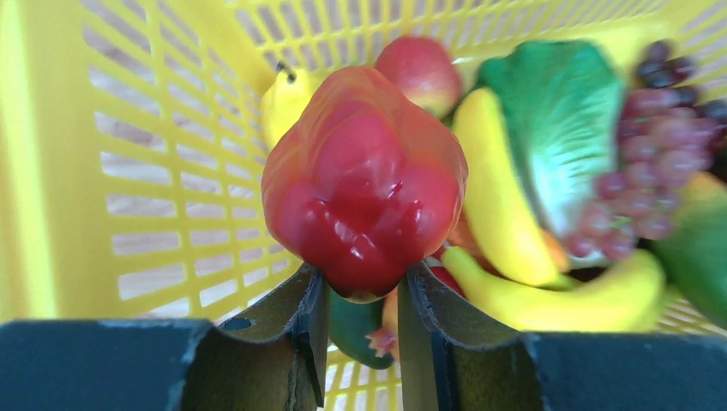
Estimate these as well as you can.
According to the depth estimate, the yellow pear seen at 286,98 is 257 millimetres from the camera.
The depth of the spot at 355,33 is 266 millimetres.
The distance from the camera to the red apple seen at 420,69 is 267 millimetres.
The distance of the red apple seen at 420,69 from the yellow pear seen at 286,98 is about 98 millimetres.
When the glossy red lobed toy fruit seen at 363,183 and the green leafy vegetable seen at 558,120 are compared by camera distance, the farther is the green leafy vegetable.
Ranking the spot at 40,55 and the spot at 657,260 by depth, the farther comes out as the spot at 657,260.
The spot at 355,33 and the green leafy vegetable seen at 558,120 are 155 millimetres apart.
